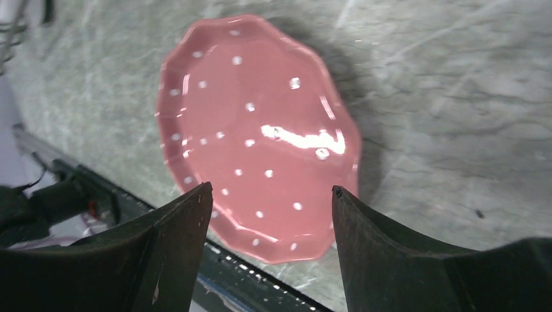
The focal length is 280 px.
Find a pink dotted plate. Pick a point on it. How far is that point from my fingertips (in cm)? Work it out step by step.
Where the fingertips would meet: at (270, 190), depth ≈ 14.9 cm
Pink dotted plate: at (254, 123), depth ≈ 21.7 cm
Ahead = object depth - fingertip depth = 21.7 - 14.9 = 6.8 cm
Right of the fingertips ≈ -1.4 cm
Down from the fingertips ≈ -4.2 cm
Distance = sqrt(ahead^2 + right^2 + down^2) = sqrt(6.8^2 + (-1.4)^2 + (-4.2)^2) = 8.1 cm
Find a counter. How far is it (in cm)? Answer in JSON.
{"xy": [455, 97], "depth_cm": 14.8}
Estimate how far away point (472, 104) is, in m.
0.145
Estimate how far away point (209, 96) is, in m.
0.235
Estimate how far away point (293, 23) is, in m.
0.184
